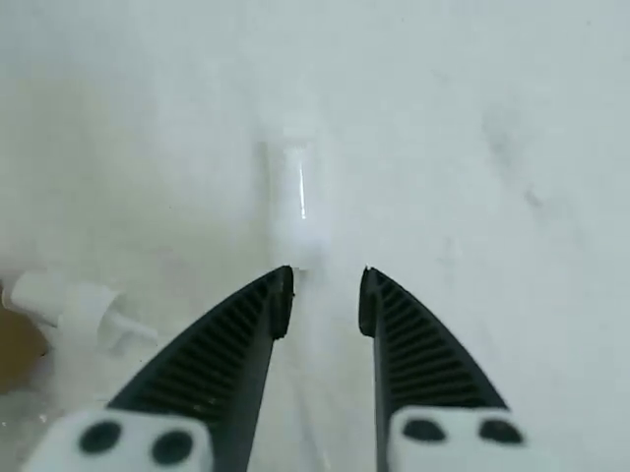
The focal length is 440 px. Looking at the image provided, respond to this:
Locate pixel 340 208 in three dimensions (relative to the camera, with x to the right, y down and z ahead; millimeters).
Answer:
(6, -11, 175)

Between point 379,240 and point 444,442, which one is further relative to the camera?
point 379,240

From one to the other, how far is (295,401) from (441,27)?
0.158 m

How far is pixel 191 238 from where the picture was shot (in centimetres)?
18.2

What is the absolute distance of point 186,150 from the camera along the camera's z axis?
177mm

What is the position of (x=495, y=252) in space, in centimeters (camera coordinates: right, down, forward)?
(6.6, 0.6, 17.2)

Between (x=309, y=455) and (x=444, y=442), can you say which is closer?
(x=444, y=442)

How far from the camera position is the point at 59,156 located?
0.182 m

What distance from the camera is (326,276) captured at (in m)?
0.179

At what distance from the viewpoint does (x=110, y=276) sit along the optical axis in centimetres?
18.6

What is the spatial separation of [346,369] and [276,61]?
12.6 cm

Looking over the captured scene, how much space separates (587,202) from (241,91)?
13.7cm

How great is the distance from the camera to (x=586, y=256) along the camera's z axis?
16.9cm

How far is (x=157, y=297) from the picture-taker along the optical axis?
7.33 inches

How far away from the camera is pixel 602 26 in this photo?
6.16 inches

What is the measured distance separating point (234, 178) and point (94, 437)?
0.390 ft

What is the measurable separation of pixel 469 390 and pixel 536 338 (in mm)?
105

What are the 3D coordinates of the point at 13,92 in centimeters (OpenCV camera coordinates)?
(-12.6, -5.8, 18.0)

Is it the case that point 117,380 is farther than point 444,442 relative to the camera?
Yes

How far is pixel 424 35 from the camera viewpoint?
0.533 feet

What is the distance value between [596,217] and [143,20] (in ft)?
0.614
